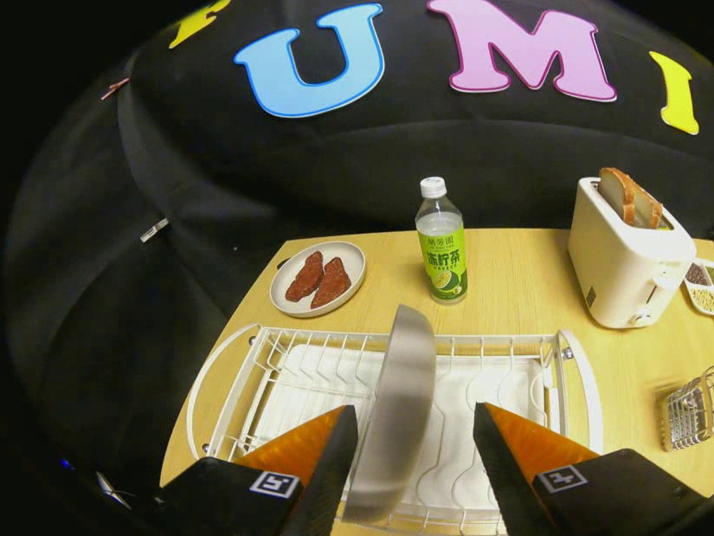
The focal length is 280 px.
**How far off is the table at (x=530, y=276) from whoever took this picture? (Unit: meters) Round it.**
0.41 meters or so.

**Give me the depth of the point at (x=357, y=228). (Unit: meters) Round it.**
Somewhere near 0.70 meters.

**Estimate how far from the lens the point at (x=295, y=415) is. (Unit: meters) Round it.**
About 0.34 meters.

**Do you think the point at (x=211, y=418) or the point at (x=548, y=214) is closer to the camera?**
The point at (x=211, y=418), I think.

